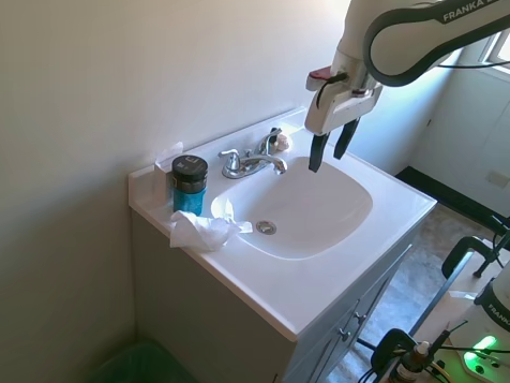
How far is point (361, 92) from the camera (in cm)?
74.2
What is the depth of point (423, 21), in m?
0.543
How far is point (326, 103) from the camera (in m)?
0.703
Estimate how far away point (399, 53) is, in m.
0.566
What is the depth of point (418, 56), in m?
0.560
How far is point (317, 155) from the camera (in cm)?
80.7
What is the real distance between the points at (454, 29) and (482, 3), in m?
0.037
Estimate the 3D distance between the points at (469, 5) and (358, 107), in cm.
28.4
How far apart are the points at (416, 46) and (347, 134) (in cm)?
30.0
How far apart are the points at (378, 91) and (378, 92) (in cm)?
0.3
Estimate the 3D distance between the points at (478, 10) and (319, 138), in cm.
31.7
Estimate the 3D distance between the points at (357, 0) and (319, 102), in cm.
15.7
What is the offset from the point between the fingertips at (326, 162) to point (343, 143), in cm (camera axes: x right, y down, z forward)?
3.5, -3.9, 0.1
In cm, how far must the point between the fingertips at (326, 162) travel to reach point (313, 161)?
5.3
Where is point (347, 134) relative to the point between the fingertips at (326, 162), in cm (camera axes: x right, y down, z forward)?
4.0, -5.3, -1.4
